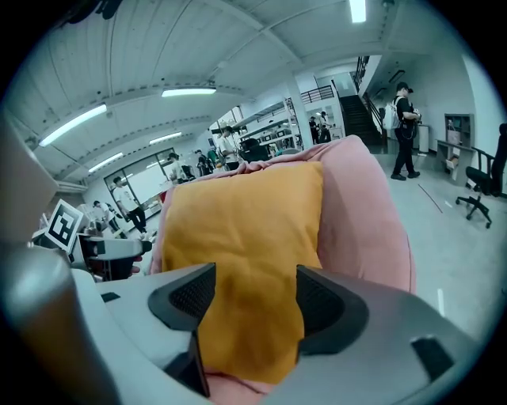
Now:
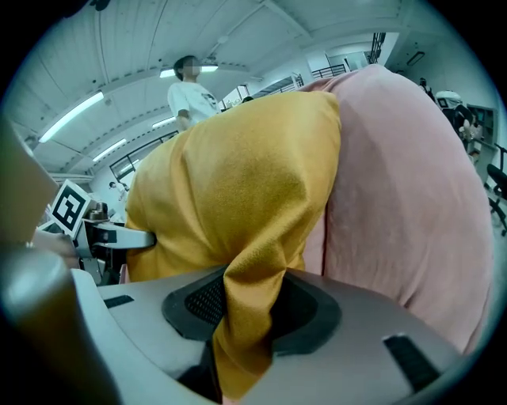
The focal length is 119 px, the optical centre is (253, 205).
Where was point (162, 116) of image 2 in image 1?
[159, 133]
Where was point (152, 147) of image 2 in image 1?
[146, 163]
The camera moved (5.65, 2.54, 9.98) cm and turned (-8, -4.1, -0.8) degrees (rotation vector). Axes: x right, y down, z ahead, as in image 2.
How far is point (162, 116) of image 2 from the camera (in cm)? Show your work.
In image 1: (159, 133)
Lens distortion: too large to triangulate
Depth ~ 268.8 cm
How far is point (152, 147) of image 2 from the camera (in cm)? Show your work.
In image 1: (146, 163)
Lens distortion: too large to triangulate
Depth ~ 390.7 cm
